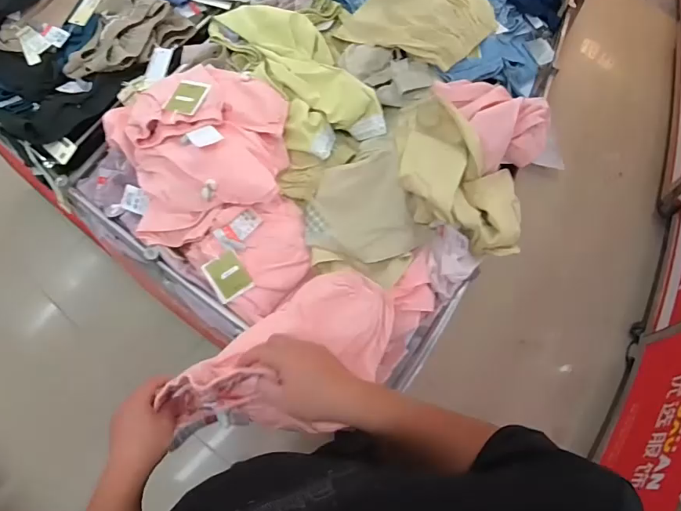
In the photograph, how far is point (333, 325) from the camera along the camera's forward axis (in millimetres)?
759

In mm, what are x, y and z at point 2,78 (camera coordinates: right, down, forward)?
(-756, -390, 842)

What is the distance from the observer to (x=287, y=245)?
839 millimetres

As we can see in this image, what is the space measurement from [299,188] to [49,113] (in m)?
0.518

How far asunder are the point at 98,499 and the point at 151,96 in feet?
2.142

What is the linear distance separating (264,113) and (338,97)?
160 mm

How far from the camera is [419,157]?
834 mm

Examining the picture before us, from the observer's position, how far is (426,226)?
2.868 feet

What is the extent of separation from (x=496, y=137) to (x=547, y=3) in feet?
2.058

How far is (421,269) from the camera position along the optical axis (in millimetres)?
843

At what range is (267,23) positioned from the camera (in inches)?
36.86

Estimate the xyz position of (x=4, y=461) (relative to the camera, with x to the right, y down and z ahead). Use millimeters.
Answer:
(-1320, 960, 1551)

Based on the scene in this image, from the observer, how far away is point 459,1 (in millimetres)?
893

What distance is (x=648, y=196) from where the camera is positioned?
79.22 inches

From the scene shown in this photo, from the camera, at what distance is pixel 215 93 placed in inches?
31.05

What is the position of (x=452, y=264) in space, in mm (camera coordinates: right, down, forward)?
(195, 20, 822)

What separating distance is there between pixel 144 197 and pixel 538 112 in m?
0.742
